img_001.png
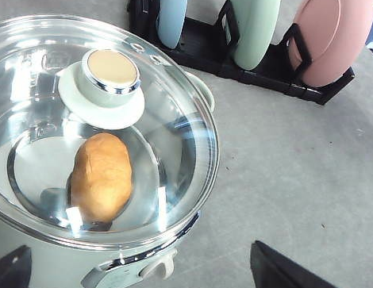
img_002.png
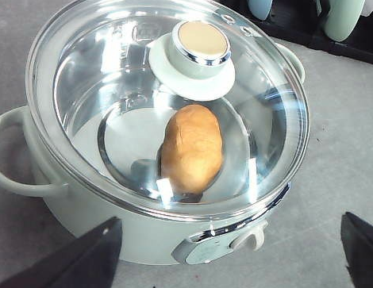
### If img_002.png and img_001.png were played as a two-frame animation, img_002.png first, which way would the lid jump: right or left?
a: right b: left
b

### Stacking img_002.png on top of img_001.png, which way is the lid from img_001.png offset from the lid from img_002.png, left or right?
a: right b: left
b

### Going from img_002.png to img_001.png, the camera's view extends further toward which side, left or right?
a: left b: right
b

